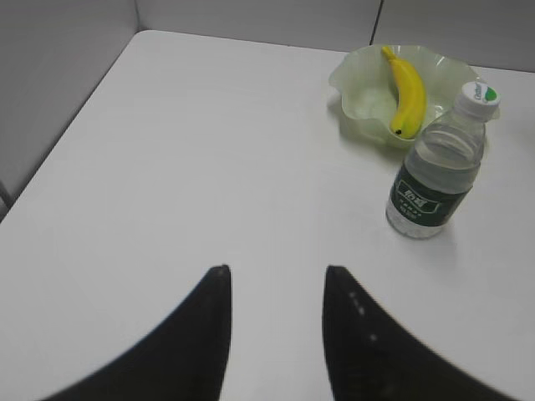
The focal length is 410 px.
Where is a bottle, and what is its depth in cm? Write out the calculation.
Location: (439, 170)
Edge pixels: (407, 235), (483, 83)
Span in pixels = √((483 - 407)² + (235 - 83)²) = 170 px
True span ≈ 16.8 cm
Distance from the camera = focal length × true span / span in pixels = 410 × 16.8 / 170 = 40.5 cm
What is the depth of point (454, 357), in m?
0.355
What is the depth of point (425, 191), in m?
0.387
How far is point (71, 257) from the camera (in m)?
0.396
